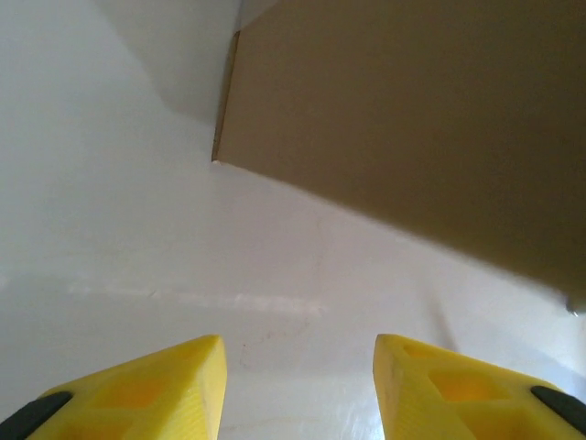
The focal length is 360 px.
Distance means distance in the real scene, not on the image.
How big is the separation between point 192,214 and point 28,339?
0.072 meters

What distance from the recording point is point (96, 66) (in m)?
0.115

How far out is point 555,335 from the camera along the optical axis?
0.276 meters

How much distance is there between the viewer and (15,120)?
0.360 ft

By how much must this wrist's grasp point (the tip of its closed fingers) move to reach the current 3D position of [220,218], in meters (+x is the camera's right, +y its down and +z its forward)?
(-0.031, -0.035, 0.051)

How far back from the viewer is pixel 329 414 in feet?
0.644

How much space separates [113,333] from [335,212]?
0.104 m

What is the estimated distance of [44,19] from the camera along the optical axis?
107mm

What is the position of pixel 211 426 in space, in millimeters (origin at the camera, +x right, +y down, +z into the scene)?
(-19, 47, 82)

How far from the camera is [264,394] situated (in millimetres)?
175

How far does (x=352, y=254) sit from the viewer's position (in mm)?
176

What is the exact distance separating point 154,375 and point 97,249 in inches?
2.92

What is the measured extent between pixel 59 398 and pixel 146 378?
15 millimetres

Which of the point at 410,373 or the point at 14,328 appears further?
the point at 14,328

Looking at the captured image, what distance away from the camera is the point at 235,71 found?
12.8cm

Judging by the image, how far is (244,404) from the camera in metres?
0.172

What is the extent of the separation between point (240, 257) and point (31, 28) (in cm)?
10.2

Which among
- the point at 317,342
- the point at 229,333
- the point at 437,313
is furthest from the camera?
the point at 437,313

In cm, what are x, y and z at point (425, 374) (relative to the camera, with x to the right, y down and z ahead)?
(2.5, 3.0, 6.8)

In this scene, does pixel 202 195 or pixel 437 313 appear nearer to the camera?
pixel 202 195

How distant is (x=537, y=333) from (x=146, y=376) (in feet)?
0.952

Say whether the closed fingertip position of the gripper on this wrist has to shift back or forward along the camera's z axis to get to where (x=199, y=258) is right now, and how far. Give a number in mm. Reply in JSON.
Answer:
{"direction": "forward", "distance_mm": 51}

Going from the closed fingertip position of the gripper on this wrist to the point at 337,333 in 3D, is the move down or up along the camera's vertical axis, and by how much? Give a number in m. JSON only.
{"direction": "down", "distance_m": 0.023}

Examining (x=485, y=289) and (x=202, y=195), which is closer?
(x=202, y=195)

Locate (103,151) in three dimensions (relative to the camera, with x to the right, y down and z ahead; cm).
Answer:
(-6.4, -2.3, 12.2)

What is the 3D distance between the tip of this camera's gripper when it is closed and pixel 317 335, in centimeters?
9.0

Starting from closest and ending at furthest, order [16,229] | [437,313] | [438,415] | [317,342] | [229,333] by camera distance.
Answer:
[438,415] < [16,229] < [229,333] < [317,342] < [437,313]
